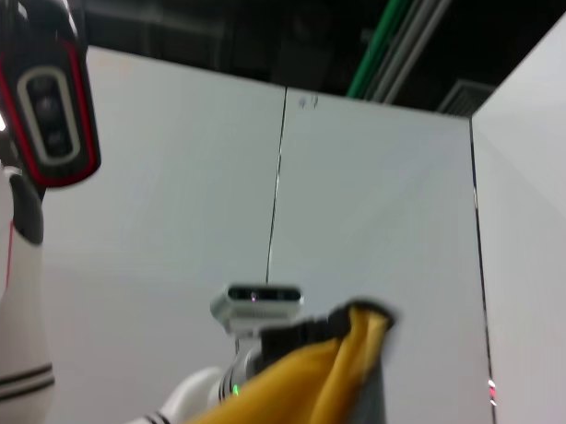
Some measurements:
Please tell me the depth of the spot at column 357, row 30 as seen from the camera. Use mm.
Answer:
2674mm.
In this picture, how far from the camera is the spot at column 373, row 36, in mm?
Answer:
2516mm.
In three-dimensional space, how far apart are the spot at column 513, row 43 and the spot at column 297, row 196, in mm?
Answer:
1954mm.
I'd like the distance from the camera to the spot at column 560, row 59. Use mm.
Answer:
890mm.
